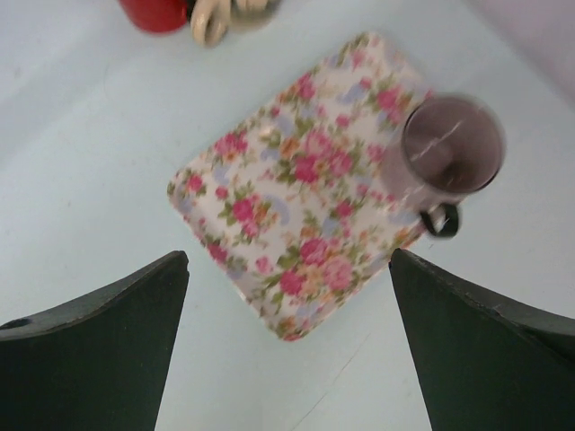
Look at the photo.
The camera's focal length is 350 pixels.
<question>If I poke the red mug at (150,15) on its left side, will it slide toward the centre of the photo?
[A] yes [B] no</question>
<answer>[A]</answer>
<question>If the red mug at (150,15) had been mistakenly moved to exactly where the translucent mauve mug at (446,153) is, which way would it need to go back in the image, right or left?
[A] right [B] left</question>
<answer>[B]</answer>
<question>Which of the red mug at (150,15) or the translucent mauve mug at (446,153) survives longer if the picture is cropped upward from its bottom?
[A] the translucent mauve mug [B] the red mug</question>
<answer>[B]</answer>
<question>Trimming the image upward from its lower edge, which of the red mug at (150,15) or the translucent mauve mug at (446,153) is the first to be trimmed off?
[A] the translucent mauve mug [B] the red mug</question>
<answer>[A]</answer>
